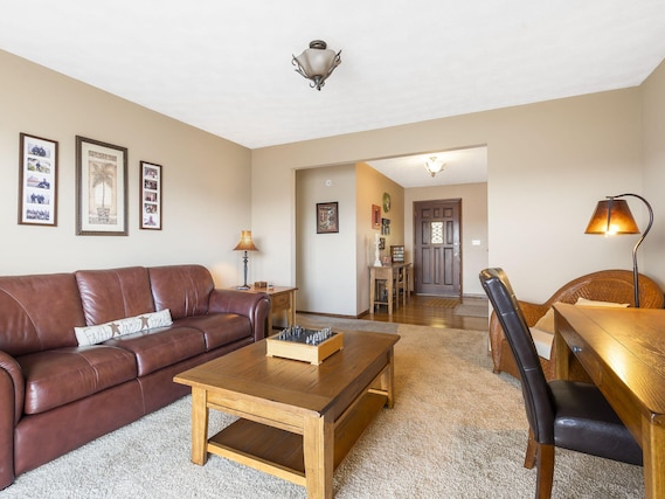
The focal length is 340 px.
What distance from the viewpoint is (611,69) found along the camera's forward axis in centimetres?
259

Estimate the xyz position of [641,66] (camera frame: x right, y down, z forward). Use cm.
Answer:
(223, -133, 254)

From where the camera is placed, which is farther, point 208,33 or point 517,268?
point 517,268

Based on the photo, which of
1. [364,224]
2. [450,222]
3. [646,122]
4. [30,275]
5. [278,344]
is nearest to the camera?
[278,344]

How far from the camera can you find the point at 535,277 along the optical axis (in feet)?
10.3

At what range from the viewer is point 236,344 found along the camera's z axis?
2740 millimetres

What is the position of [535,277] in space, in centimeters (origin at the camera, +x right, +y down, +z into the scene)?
(184, 26, 315)

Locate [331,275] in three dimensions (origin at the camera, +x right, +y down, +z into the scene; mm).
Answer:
(-25, 391, 5151)

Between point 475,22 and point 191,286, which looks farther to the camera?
point 191,286

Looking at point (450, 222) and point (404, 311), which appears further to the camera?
point (450, 222)

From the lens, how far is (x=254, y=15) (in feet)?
6.22

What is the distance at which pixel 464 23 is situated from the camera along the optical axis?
2014 millimetres

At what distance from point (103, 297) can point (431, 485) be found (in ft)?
7.75

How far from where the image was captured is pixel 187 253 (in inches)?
140

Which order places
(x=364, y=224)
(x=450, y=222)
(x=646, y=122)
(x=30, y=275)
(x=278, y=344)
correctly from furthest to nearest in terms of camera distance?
(x=450, y=222), (x=364, y=224), (x=646, y=122), (x=30, y=275), (x=278, y=344)

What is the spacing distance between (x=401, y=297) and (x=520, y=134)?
3.85 m

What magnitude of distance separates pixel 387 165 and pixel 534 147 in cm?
249

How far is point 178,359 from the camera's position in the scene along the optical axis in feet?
7.21

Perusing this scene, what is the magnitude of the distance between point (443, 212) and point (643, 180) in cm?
440

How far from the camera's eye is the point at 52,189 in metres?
2.41

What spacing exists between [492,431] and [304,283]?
12.2 ft

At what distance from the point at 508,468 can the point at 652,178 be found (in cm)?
248

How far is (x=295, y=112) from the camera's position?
329 centimetres
